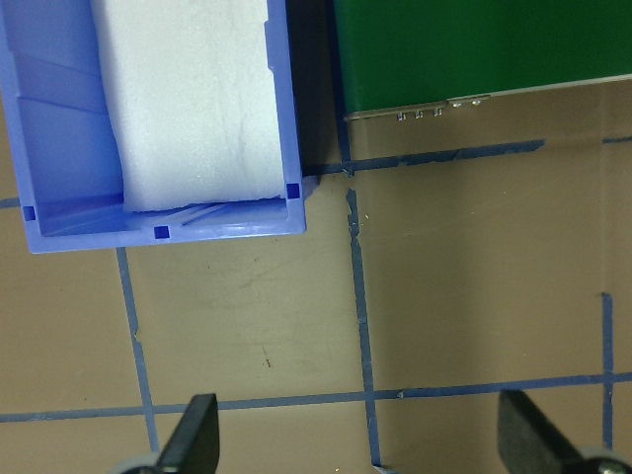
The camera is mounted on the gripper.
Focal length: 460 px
Specify the displacement of the fingertips to the blue bin at x=66, y=162, resolved along the gripper's left-right, up-down and forward-back axes. Give it in millimetres.
Left by 212 mm / up by 94 mm / forward by 210 mm.
